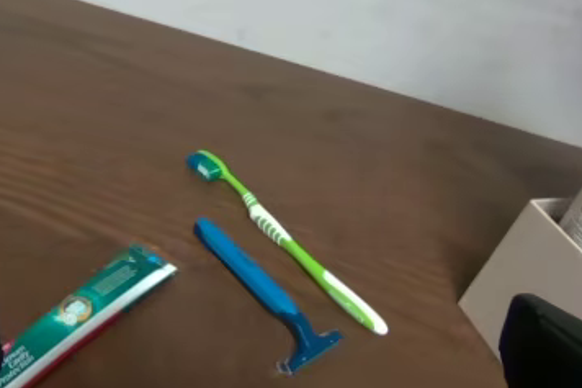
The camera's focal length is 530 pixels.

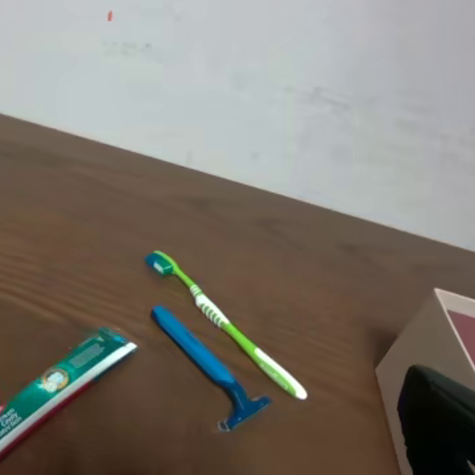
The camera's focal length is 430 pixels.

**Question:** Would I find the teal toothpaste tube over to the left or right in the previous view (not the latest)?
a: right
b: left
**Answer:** b

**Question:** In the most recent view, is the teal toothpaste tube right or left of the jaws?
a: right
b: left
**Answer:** b

